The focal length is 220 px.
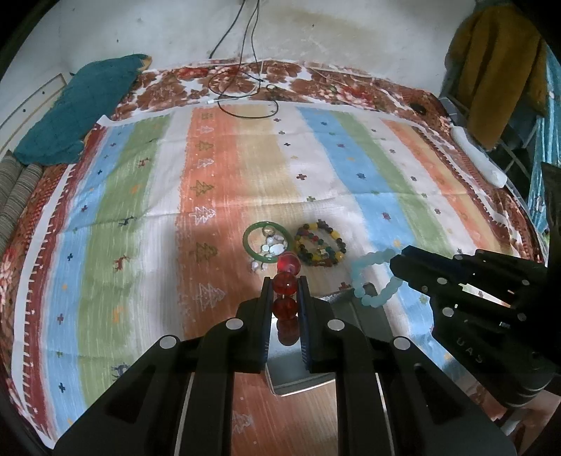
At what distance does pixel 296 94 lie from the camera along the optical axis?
2.166 ft

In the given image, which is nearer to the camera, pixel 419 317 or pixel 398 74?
pixel 419 317

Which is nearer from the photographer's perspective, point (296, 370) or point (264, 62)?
point (296, 370)

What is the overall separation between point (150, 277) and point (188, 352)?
241 millimetres

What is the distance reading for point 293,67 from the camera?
721 millimetres

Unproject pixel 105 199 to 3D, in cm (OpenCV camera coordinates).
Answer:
(-35.2, -6.3, 31.2)

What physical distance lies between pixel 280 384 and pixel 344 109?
2.596ft

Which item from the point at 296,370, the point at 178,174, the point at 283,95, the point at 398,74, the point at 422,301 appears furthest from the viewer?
the point at 398,74

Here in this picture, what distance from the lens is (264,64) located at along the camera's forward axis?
703 mm

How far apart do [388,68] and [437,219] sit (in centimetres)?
92.5

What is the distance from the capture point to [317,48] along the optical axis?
706 mm

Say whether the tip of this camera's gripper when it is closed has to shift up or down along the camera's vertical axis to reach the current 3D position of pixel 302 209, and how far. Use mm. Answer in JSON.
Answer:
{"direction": "up", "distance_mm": 72}

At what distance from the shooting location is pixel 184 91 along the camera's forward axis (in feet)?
1.88

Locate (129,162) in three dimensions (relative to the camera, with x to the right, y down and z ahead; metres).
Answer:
(-0.346, -0.153, 0.374)

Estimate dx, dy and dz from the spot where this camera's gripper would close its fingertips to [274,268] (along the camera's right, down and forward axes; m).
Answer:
(-0.013, 0.017, 0.168)

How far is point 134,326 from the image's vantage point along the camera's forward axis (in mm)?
210

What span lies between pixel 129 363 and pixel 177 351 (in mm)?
233

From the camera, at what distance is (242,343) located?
7.1cm

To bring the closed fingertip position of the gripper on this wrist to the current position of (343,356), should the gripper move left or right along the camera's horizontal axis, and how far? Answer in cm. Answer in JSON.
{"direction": "right", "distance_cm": 2.0}

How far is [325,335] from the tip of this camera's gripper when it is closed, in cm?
6.0

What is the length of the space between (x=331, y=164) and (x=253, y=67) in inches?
24.49

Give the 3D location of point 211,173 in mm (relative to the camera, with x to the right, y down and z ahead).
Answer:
(-138, -110, 382)

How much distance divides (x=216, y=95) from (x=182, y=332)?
67.6 centimetres

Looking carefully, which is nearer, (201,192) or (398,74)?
(201,192)

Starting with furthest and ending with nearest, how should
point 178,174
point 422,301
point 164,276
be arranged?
point 178,174 > point 422,301 > point 164,276

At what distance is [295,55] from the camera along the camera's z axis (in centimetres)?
72.8

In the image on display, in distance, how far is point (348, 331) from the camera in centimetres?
7.2
